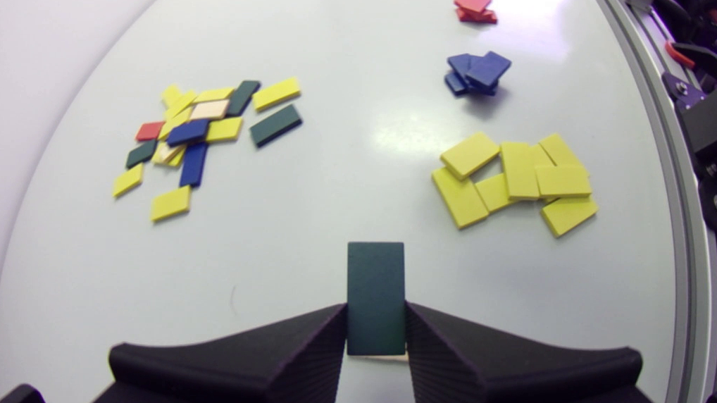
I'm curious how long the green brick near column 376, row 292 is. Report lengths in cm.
about 5.3 cm
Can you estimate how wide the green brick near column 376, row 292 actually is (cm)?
about 2.6 cm
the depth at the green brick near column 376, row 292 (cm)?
about 14.2 cm
